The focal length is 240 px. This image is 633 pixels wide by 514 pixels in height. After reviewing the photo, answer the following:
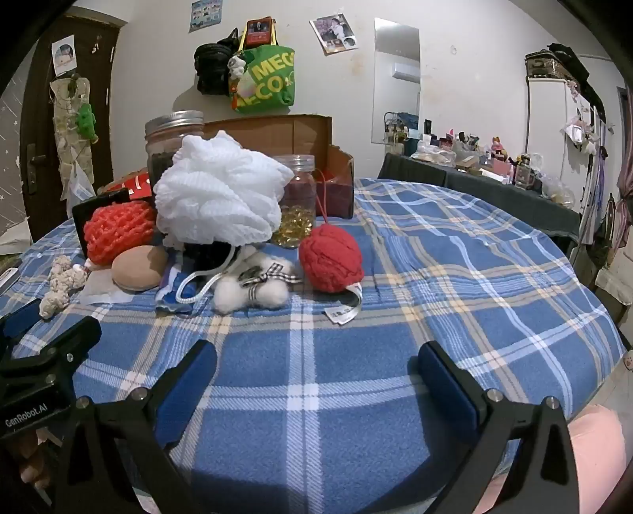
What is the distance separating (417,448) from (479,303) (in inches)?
4.62

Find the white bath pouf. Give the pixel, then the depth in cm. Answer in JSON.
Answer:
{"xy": [222, 194], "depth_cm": 12.9}

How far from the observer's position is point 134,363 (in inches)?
3.78

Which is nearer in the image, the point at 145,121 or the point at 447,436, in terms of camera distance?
the point at 447,436

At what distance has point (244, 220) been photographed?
134mm

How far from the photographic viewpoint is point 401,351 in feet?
0.38

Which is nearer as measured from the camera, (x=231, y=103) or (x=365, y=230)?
(x=365, y=230)

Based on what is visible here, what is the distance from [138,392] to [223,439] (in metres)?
0.04

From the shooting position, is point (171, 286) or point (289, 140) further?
point (289, 140)

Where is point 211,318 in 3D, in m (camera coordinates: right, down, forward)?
(-0.062, 0.026, 0.132)

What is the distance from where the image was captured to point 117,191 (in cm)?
18.1

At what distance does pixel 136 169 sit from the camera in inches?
46.25

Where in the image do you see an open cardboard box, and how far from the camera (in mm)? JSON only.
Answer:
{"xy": [313, 137], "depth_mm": 446}

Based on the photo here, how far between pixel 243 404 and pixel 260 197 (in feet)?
0.37

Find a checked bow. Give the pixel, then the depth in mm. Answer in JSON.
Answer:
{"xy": [253, 289], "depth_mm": 140}

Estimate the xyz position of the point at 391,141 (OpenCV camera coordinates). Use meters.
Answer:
(0.440, -0.782, 1.228)

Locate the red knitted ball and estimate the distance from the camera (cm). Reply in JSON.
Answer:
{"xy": [332, 257], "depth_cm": 14.3}

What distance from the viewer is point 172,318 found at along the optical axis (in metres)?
0.13

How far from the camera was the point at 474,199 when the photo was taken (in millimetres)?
368

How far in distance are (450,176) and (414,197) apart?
499mm

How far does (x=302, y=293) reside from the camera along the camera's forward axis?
0.504 feet
